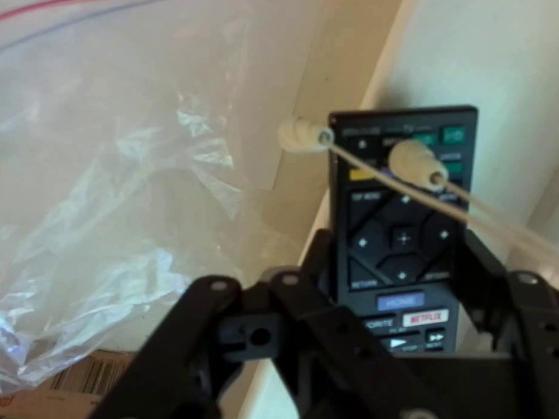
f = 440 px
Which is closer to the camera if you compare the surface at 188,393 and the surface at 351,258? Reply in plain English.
The surface at 188,393 is closer to the camera.
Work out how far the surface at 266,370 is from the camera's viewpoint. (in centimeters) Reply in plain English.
Maybe 19.2 cm.
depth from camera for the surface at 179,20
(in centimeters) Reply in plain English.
It's roughly 20.2 cm from the lens.
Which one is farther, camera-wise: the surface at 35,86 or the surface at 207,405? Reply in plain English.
The more distant is the surface at 35,86.
